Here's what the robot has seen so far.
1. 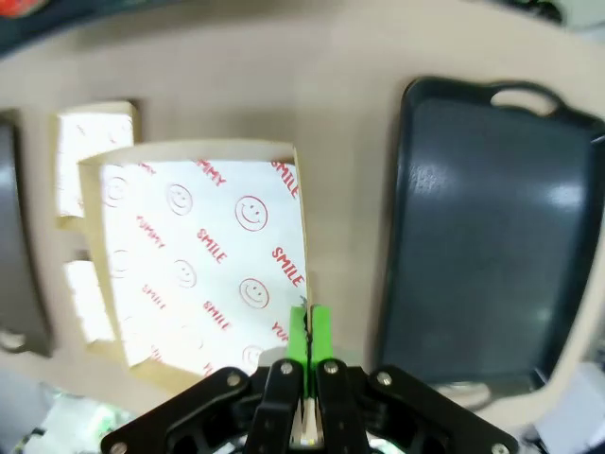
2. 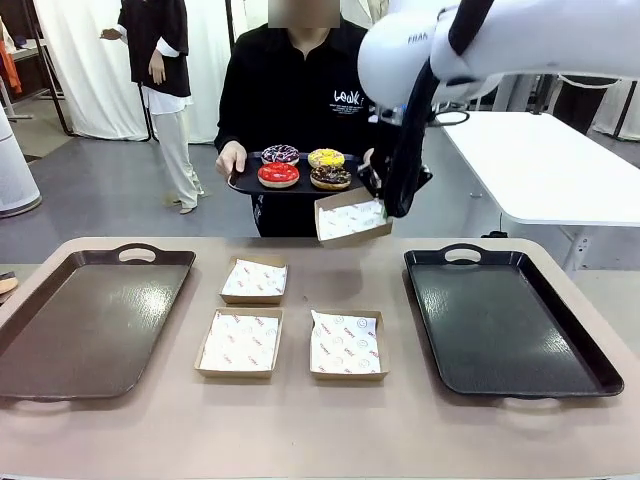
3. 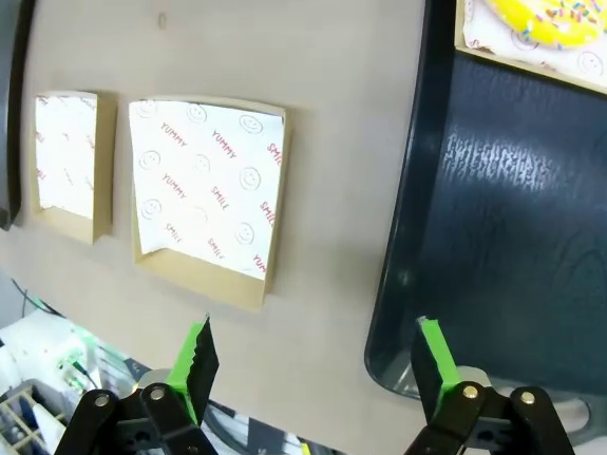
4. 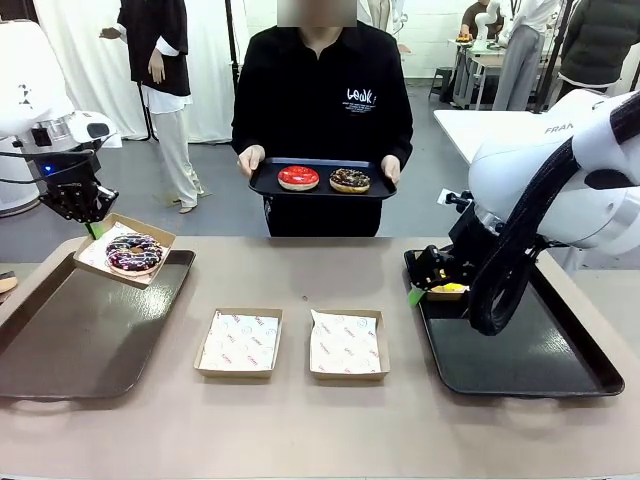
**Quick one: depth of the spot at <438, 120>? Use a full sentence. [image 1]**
The spot at <438, 120> appears at a camera distance of 318 millimeters.

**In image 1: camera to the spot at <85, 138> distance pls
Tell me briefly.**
The depth of the spot at <85, 138> is 336 millimeters.

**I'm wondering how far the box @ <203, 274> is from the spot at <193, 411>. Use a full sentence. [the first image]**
The vector from the spot at <193, 411> to the box @ <203, 274> has a length of 82 millimeters.

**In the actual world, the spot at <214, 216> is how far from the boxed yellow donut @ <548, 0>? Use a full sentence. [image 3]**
The straight-line distance between the spot at <214, 216> and the boxed yellow donut @ <548, 0> is 275 millimeters.

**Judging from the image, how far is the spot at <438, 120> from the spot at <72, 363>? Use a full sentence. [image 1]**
The actual distance between the spot at <438, 120> and the spot at <72, 363> is close to 634 millimeters.

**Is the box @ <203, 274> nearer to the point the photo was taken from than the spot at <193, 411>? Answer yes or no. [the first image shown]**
No.

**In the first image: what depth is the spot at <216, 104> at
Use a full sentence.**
Along the camera's viewing axis, the spot at <216, 104> is 324 millimeters out.

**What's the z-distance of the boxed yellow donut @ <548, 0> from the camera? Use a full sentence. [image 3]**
The distance between the lens and the boxed yellow donut @ <548, 0> is 146 millimeters.

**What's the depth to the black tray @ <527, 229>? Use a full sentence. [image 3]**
Seen from the camera, the black tray @ <527, 229> lies at a depth of 211 millimeters.

